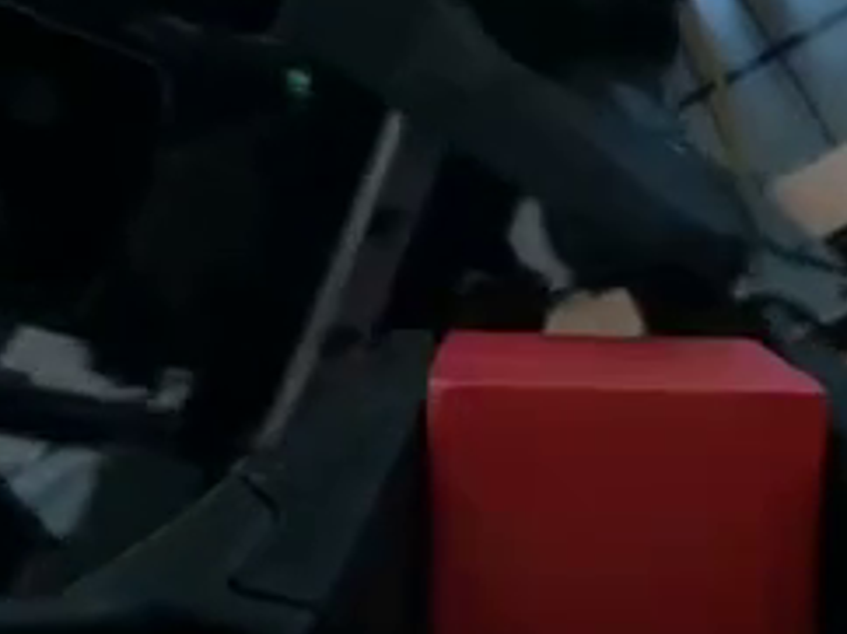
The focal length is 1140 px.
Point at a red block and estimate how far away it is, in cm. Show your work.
Position in the image: (628, 558)
Edge pixels: (428, 576), (817, 576)
Size in pixels = 817 - 428 = 389 px
Actual size: about 2.9 cm
Distance from the camera = focal length * actual size / size in pixels = 1140 * 2.9 / 389 = 8.5 cm
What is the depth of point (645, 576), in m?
0.084
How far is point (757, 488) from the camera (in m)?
0.084
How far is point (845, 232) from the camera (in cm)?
64.4
